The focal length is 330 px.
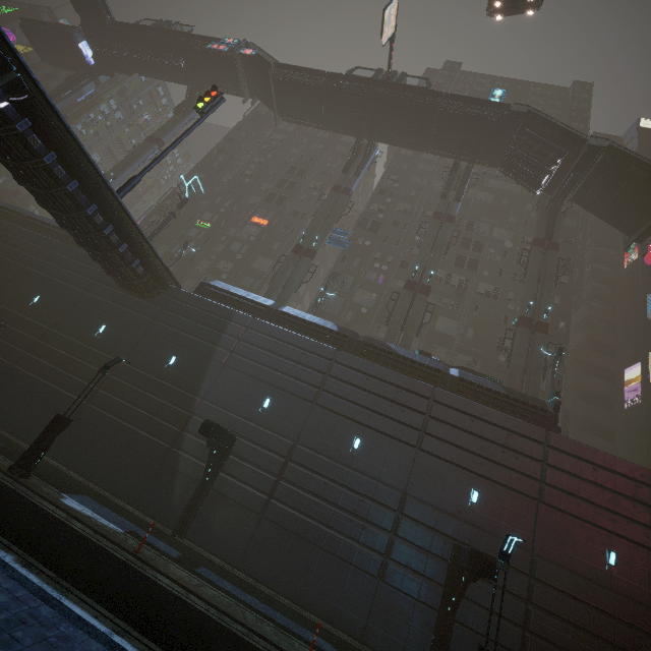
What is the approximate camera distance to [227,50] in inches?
1479

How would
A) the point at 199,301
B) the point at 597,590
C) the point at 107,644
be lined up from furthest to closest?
the point at 199,301 → the point at 597,590 → the point at 107,644

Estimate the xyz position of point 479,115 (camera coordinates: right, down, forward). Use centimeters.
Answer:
(1414, -1928, 2988)

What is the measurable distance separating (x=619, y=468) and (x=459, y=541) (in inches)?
356

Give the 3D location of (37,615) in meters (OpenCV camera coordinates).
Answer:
(-5.57, 5.61, 6.29)

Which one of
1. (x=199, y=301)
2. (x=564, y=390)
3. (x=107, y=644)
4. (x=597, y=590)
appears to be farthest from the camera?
(x=564, y=390)

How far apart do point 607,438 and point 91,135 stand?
8735 cm

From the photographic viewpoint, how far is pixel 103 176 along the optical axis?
49.9 ft

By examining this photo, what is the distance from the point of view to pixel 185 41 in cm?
3891

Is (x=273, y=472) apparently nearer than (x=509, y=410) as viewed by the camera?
Yes

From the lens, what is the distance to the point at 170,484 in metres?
16.7

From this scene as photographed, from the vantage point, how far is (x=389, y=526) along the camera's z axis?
50.2 ft

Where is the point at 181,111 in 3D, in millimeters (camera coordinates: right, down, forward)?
(-18572, -27628, 42000)

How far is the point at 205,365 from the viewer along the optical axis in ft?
65.2

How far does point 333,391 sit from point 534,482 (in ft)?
35.9

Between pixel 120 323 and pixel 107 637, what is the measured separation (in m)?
18.6

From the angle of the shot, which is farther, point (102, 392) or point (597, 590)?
point (102, 392)

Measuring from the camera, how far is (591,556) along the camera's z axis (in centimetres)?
1466

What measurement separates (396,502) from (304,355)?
9.16 metres

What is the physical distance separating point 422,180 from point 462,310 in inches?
827

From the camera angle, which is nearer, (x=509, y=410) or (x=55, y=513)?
(x=55, y=513)

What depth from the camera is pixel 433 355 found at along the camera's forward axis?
3272 cm

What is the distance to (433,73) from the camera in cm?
5875
